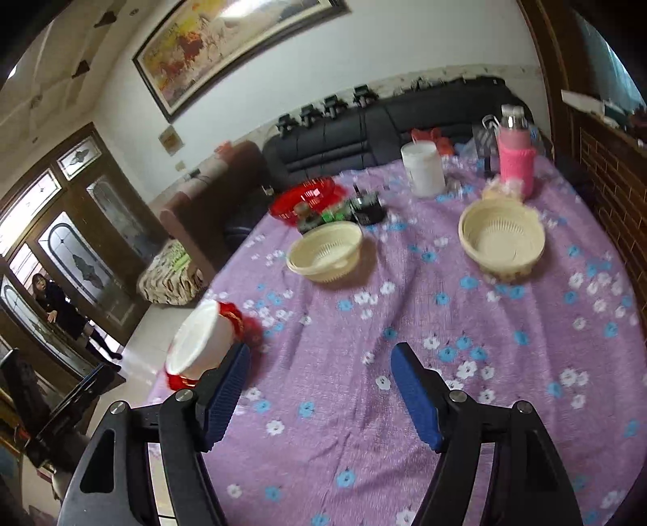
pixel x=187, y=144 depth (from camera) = 193 cm.
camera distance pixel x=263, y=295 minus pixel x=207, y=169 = -94 cm.
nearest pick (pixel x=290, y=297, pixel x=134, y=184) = Pixel x=290, y=297.
